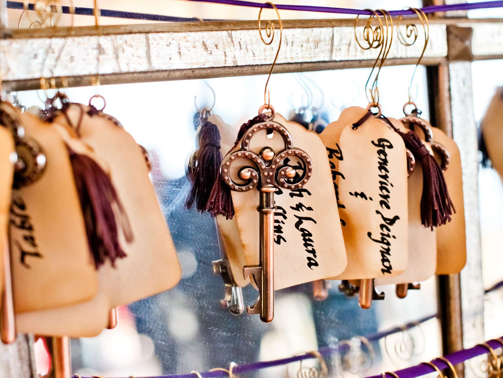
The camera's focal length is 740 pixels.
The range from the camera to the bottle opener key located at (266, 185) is 9.6 inches.
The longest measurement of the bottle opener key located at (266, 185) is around 2.7 inches.
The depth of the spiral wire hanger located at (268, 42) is 10.8 inches.
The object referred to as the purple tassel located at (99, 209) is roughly 1.3 inches long.
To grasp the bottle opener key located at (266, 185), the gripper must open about 1.1 inches.
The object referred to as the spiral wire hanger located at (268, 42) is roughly 1.7 inches long.
